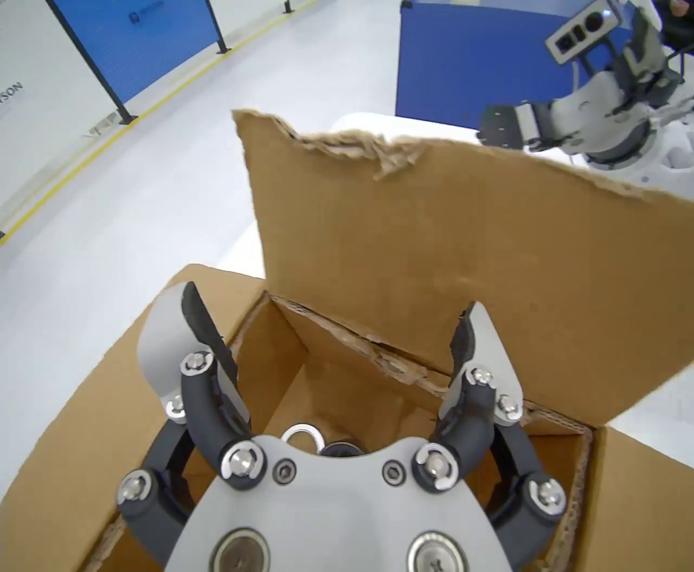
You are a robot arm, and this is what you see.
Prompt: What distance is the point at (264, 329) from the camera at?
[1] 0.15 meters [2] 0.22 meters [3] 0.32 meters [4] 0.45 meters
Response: [2] 0.22 meters

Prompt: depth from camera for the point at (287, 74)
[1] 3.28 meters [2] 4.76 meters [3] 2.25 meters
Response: [3] 2.25 meters

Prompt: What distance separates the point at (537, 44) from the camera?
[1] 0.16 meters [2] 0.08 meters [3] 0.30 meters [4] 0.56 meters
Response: [4] 0.56 meters

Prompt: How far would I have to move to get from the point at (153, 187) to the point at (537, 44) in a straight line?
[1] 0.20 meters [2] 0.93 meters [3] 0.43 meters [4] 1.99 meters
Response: [4] 1.99 meters

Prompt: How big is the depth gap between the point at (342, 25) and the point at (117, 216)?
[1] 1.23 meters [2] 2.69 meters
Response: [1] 1.23 meters

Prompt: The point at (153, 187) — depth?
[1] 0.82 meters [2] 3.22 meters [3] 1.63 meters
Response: [3] 1.63 meters

